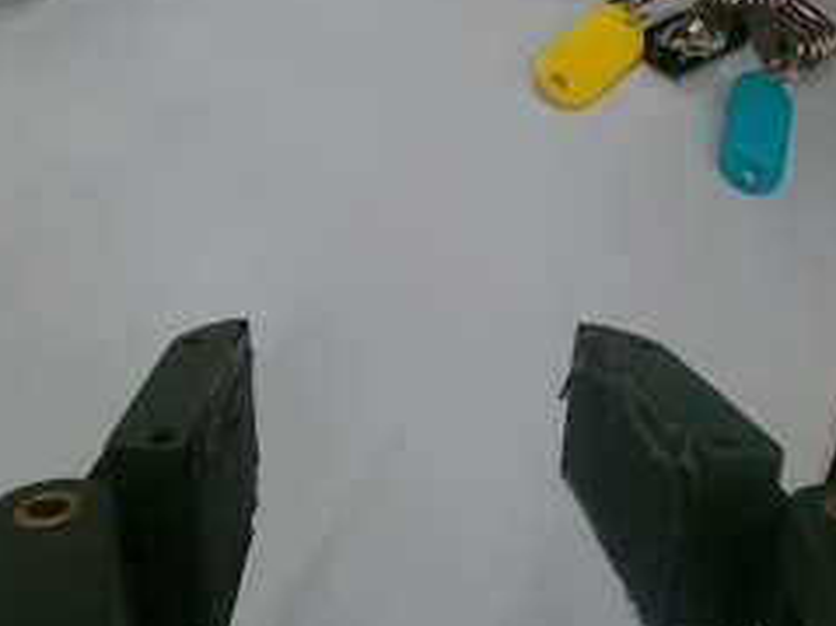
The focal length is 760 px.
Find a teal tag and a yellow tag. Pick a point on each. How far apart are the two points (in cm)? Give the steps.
Teal tag: at (757, 113), depth ~ 24.2 cm
Yellow tag: at (589, 57), depth ~ 23.7 cm
Offset across the image ~ 5.7 cm
Depth offset = 24.2 - 23.7 = 0.5 cm
Total distance = sqrt(offset across the image**2 + depth offset**2) = sqrt(5.7**2 + 0.5**2) = 5.7 cm
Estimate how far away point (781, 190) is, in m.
0.24
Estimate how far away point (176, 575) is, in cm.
8.1
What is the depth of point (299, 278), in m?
0.20
